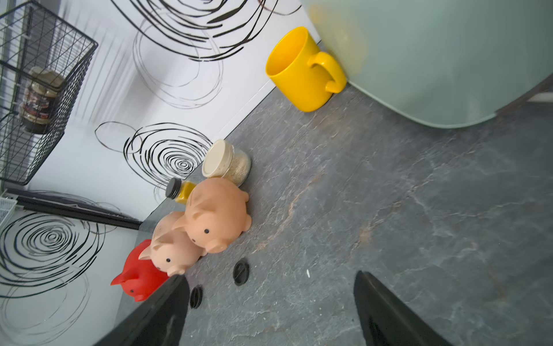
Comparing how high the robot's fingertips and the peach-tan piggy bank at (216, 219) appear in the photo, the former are lower.
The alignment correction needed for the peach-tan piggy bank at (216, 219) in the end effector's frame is 8.6 cm to the left and 10.5 cm down.
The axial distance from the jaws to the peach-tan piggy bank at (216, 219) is 17.3 cm.
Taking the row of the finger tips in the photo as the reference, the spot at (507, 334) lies below it.
